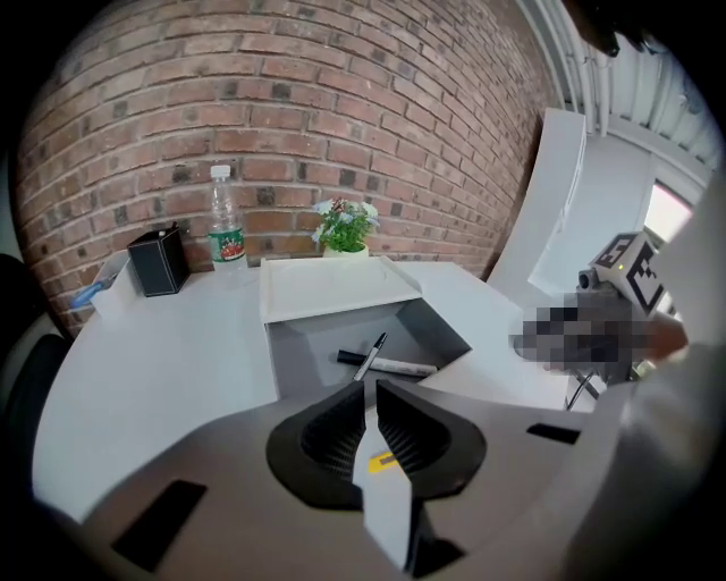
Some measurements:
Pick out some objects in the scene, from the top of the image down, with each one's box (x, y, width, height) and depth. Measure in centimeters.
1. clear plastic bottle: [209, 166, 38, 105]; 24.1 cm
2. potted flower plant: [312, 199, 67, 59]; 34.2 cm
3. open gray box: [267, 298, 204, 100]; 21.5 cm

